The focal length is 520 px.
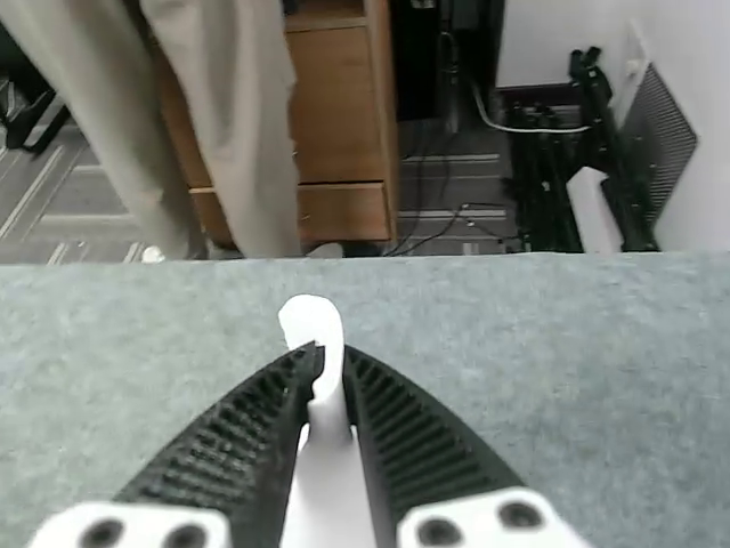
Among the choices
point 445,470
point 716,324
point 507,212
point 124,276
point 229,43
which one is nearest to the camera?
point 445,470

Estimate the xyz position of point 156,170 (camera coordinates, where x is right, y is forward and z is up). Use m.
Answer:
(-0.373, 0.963, 0.178)

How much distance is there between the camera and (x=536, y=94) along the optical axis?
1343 mm

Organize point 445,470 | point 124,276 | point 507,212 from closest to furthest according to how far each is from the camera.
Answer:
point 445,470
point 124,276
point 507,212

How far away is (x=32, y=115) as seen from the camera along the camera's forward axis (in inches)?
65.47

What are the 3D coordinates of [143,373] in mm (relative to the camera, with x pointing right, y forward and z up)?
(-166, 402, -82)

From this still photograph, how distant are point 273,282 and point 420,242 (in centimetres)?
85.7

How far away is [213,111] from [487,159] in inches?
31.57

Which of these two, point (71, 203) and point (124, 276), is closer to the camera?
point (124, 276)

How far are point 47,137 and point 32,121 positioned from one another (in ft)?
0.212

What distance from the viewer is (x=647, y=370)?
13.34 inches

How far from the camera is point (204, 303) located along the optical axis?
0.429 meters

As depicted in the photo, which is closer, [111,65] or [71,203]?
[111,65]

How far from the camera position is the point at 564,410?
33.4 cm

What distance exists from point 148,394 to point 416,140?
119.6 centimetres

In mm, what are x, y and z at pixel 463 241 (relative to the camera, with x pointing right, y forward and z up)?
(250, 1231, 61)

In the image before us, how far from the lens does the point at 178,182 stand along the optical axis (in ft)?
3.344

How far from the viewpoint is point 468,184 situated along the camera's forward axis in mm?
1329

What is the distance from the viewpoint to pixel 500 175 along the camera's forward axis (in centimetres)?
132.7

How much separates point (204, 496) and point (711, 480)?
32.3 centimetres

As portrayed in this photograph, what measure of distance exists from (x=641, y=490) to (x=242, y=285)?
1.028ft

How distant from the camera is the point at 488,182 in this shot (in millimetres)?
1321
